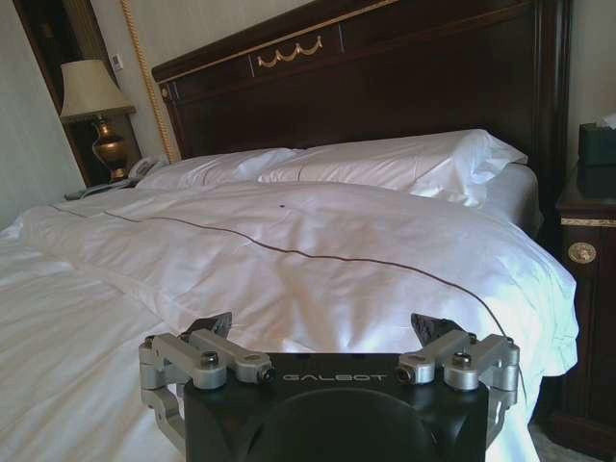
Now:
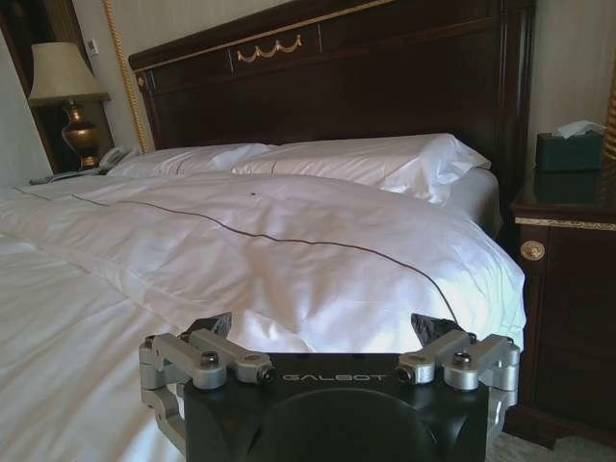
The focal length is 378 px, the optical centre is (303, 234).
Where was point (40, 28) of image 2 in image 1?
[69, 46]
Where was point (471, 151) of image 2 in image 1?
[505, 146]
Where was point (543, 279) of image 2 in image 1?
[595, 284]
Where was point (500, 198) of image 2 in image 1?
[540, 194]
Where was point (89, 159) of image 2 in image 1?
[119, 171]
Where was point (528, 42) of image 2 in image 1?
[566, 27]
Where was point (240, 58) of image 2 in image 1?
[260, 63]
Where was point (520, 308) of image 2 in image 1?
[572, 317]
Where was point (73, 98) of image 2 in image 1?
[101, 113]
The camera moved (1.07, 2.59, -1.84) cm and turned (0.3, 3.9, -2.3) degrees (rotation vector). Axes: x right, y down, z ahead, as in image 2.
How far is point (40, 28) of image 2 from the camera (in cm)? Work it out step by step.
Same point in image 1: (69, 46)
Lens distortion: small
Corrected for the turn = (69, 46) rotated by (-0.3, -3.9, 2.3) degrees = (41, 30)
Parallax in y = 30 - 28 = 2 px, too small to triangulate
Estimated depth ~ 305.2 cm
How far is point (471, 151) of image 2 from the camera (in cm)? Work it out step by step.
Same point in image 1: (505, 146)
Lens distortion: small
Corrected for the turn = (505, 146) rotated by (-0.3, -3.9, 2.3) degrees = (476, 158)
Parallax in y = 158 - 151 = 7 px, too small to triangulate
Estimated depth ~ 116.5 cm
